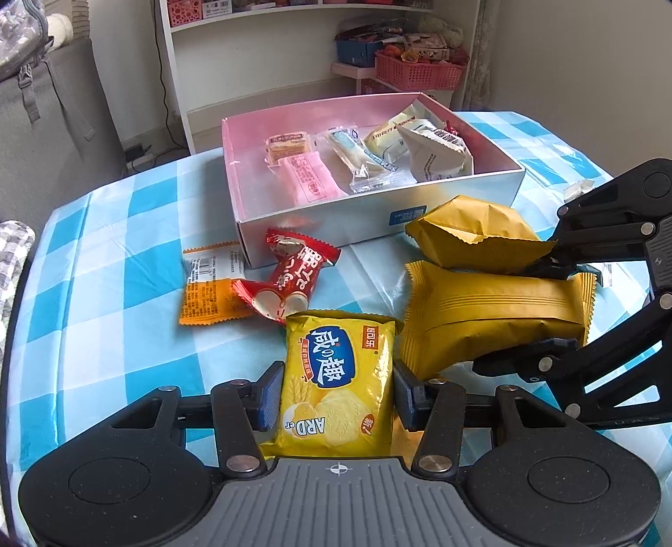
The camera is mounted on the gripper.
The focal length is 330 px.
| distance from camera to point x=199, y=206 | 28 cm |
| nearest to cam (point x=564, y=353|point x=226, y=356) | point x=564, y=353 |
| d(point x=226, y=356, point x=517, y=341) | 17 cm |
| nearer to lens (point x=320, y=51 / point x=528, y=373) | point x=528, y=373 |
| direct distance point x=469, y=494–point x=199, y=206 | 30 cm |
